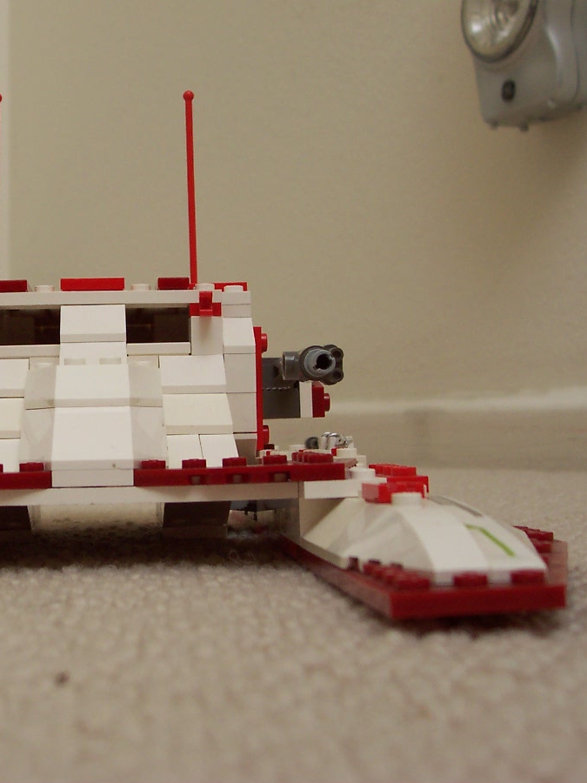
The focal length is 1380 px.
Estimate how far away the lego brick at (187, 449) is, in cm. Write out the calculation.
Endpoints: (167, 451), (202, 451)
Physical size ≈ 0.8 cm
Apparent size = 202 − 167 = 35 px
Distance from the camera = focal length × physical size ÷ apparent size = 1380 × 0.8 ÷ 35 = 31.5 cm
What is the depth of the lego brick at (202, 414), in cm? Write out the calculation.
Endpoints: (164, 415), (231, 414)
Physical size ≈ 1.6 cm
Apparent size = √((231 − 164)² + (415 − 414)²) = 67 px
Distance from the camera = focal length × physical size ÷ apparent size = 1380 × 1.6 ÷ 67 = 33.0 cm
